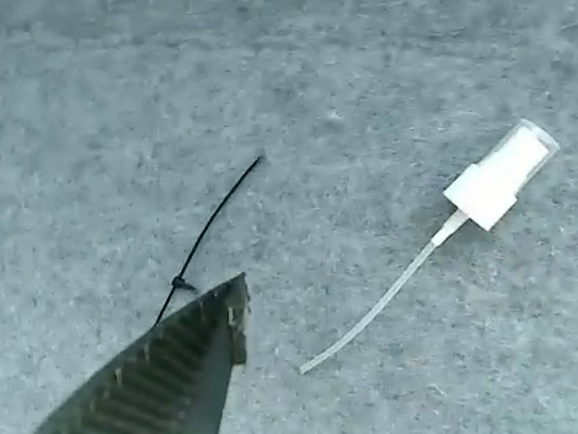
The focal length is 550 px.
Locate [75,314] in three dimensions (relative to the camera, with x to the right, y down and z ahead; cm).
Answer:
(-11.2, 5.1, 28.7)

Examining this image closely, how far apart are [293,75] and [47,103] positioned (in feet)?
0.400

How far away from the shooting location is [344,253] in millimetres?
250

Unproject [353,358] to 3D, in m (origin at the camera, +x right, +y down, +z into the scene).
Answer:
(0.030, 0.065, 0.260)

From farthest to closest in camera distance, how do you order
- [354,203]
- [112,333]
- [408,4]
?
[112,333], [354,203], [408,4]

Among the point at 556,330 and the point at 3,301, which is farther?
the point at 3,301

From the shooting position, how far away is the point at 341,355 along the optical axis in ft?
0.857

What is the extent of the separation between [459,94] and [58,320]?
0.741 feet

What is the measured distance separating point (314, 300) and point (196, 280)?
58 millimetres

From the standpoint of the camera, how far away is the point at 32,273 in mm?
287

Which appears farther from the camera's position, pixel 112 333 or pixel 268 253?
pixel 112 333

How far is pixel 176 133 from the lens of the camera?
0.833ft

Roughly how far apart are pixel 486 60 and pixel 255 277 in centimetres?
13.5

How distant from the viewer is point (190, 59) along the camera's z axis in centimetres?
24.4

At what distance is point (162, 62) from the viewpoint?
24.7 centimetres

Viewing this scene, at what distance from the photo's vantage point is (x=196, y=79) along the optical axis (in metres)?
0.246

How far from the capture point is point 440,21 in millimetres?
221

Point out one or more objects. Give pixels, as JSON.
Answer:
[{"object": "black cable tie", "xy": [212, 219]}]
